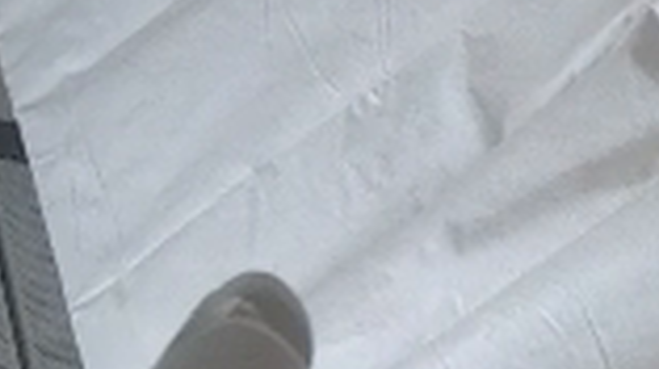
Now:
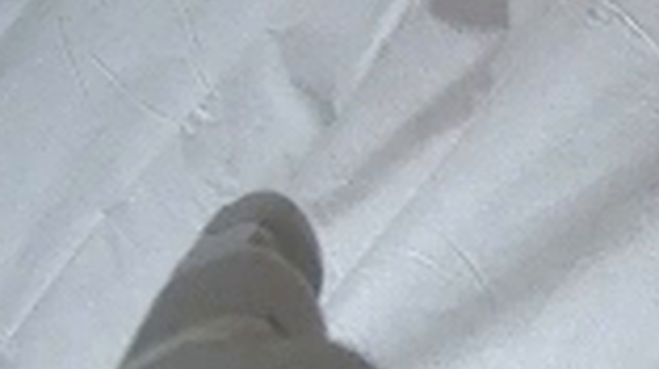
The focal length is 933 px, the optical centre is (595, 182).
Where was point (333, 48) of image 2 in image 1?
[520, 67]
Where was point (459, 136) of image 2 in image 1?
[627, 199]
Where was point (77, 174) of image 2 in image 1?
[238, 123]
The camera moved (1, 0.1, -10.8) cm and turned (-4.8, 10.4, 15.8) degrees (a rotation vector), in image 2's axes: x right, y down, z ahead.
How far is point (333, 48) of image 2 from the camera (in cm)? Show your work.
Match in image 1: (520, 67)
Lens distortion: small, but non-square pixels can throw off triangulation
Estimated depth: about 81.2 cm
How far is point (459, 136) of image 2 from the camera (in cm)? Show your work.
Match in image 1: (627, 199)
Lens distortion: small
With the camera's turn undone = (627, 199) rotated by (4.8, -10.4, -15.8) degrees = (451, 135)
Parallax in x = 451 - 459 = -8 px, too small to triangulate
Estimated depth: about 76.9 cm
